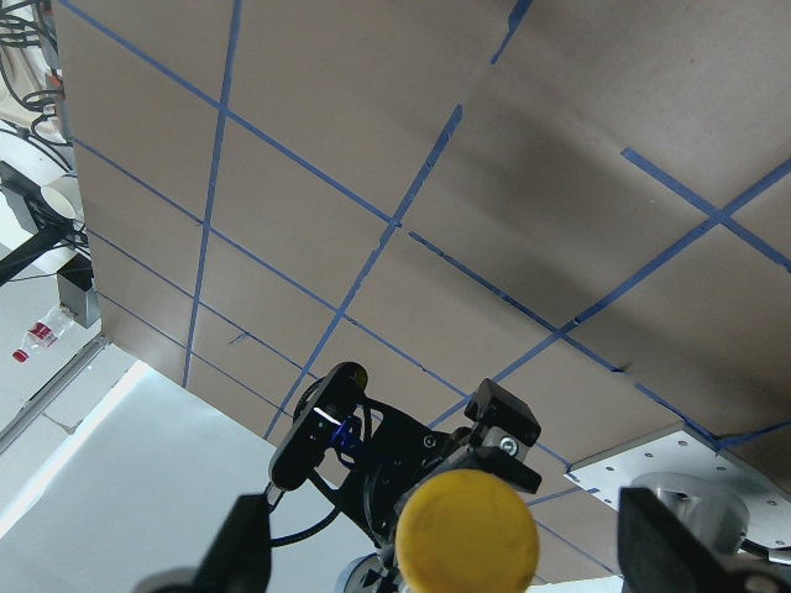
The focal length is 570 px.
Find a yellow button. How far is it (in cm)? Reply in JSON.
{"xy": [465, 536], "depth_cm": 16.2}
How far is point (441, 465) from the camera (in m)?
0.296
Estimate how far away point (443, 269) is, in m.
0.698
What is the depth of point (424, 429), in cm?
34.4
